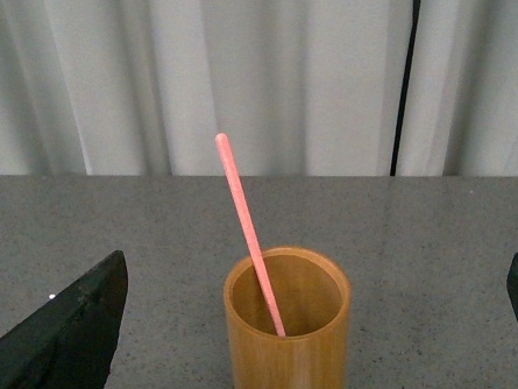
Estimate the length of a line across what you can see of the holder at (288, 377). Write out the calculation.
Physical size ≈ 7.3 cm
Opposite edges: (229, 340), (346, 340)
Size in the image = 346 − 229 = 117 px
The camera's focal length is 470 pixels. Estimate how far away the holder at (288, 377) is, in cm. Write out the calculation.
Depth = focal length × physical size / size in the image = 470 × 7.3 / 117 = 29.3 cm
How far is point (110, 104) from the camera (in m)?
0.620
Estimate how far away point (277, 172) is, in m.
0.710
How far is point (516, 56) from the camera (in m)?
0.575
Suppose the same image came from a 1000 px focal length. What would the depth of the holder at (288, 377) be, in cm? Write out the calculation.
Depth = focal length × physical size / size in the image = 1000 × 7.3 / 117 = 62.4 cm
